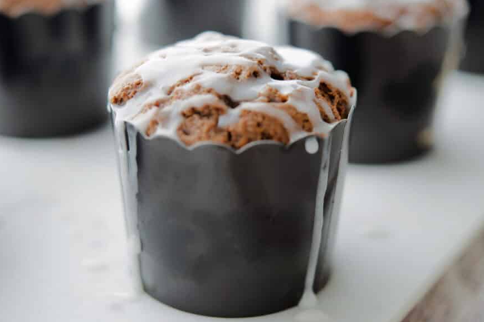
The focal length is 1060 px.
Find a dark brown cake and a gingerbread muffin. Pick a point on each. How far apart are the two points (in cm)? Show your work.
Dark brown cake: at (247, 107), depth ≈ 28.6 cm
Gingerbread muffin: at (231, 172), depth ≈ 28.3 cm
Difference across the image ≈ 1.8 cm
Depth difference = 28.6 - 28.3 = 0.3 cm
Total distance = √(difference across the image² + depth difference²) = √(1.8² + 0.3²) = 1.8 cm
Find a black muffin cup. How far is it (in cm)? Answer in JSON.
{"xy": [233, 221], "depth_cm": 28.9}
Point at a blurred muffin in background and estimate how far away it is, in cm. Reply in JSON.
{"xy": [383, 54], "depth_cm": 38.4}
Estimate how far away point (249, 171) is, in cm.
28.4
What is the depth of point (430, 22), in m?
0.388
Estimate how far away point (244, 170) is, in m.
0.283
